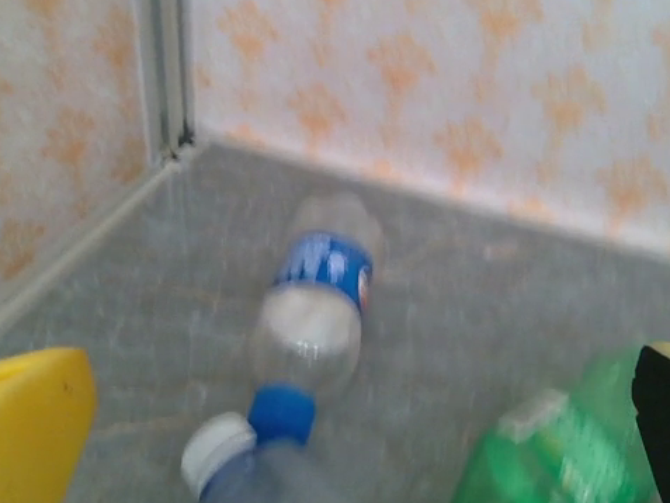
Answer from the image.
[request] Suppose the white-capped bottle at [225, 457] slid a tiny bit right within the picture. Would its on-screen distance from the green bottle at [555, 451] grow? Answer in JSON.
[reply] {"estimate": "no"}
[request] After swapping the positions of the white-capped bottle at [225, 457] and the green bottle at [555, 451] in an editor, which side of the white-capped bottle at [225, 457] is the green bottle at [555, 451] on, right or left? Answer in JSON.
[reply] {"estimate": "left"}
